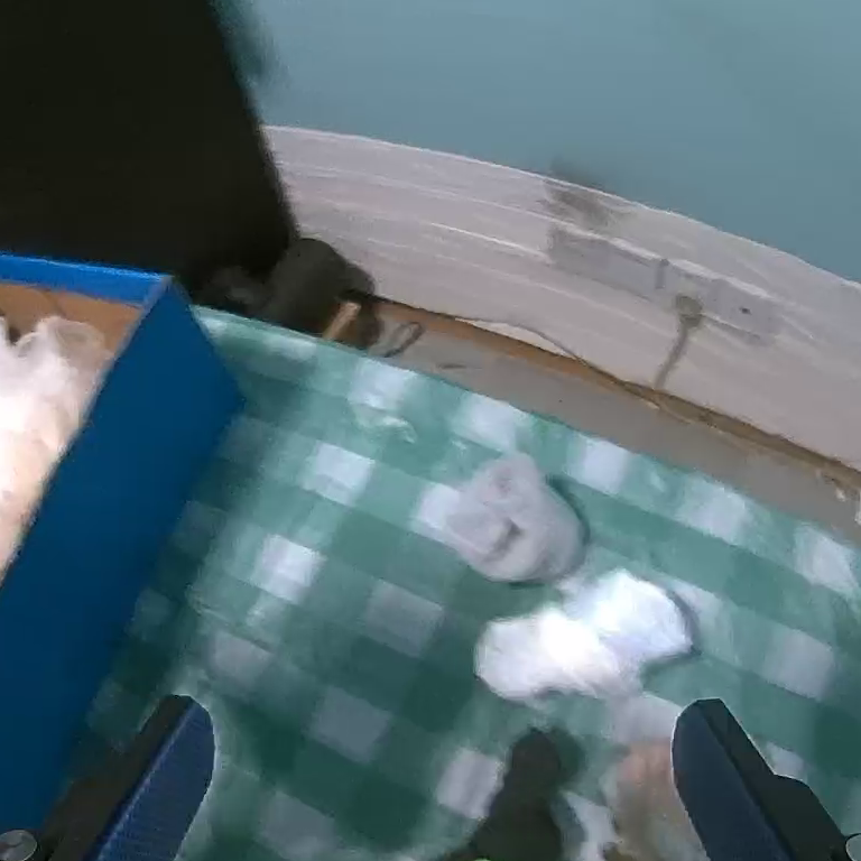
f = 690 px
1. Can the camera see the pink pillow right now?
Nope
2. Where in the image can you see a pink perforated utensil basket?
This photo doesn't show any pink perforated utensil basket.
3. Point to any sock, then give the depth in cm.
(516, 519), 31.5 cm
